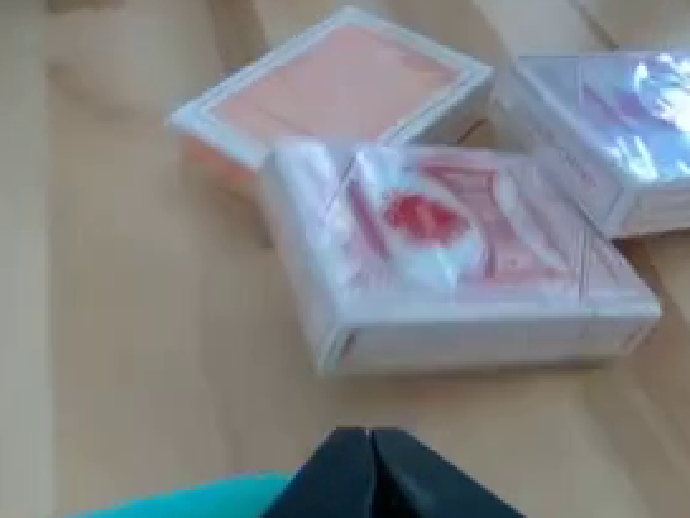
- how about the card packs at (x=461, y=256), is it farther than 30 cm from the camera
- No.
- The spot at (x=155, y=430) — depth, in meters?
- 0.189 m.
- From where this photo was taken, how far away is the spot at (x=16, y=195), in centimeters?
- 23.8 cm.
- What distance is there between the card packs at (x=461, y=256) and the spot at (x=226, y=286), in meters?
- 0.065 m.
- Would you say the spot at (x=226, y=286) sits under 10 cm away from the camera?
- No.
